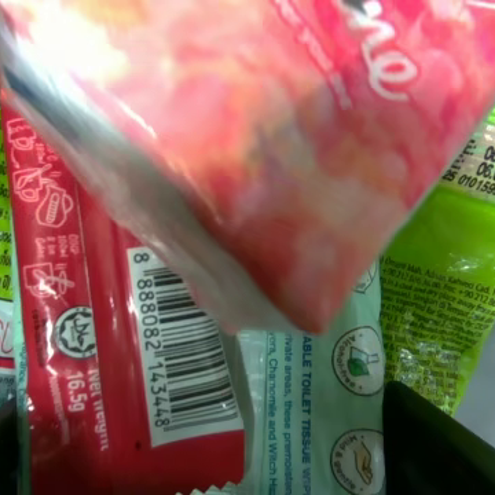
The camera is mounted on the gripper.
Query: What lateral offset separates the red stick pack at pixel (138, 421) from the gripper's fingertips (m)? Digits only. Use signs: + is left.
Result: 0.012
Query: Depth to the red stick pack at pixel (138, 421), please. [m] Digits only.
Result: 0.073
